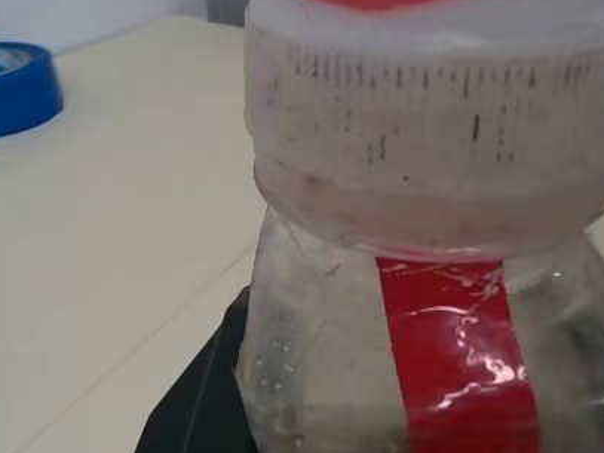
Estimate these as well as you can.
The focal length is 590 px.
<question>Is the spot at <69, 422> or the spot at <152, 320> the nearer one?</question>
<answer>the spot at <69, 422></answer>
<question>distance from camera to the spot at <132, 354>?</question>
<answer>about 29.3 centimeters</answer>
<question>Who's farther from the camera here, the spot at <91, 391> or the spot at <247, 444>?</question>
<answer>the spot at <91, 391></answer>
<question>Compared with the spot at <189, 415>, is the spot at <132, 346> closer to the camera? Write 1 for yes and 0 for no.</question>
<answer>0</answer>
